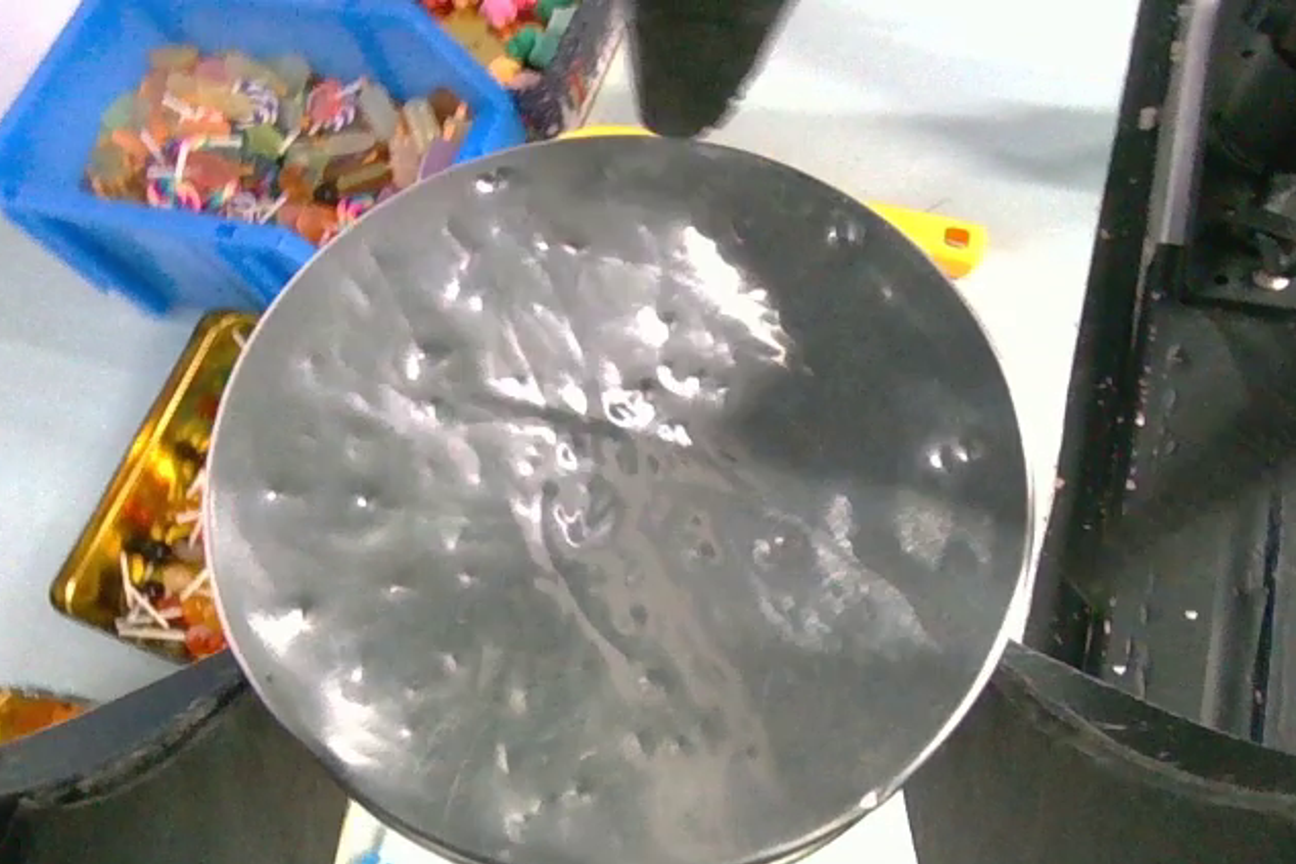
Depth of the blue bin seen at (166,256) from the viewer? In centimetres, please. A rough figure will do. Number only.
44

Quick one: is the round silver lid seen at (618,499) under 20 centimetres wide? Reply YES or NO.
YES

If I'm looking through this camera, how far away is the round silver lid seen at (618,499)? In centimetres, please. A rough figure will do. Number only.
9

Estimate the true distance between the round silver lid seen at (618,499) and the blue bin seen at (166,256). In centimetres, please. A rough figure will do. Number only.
45

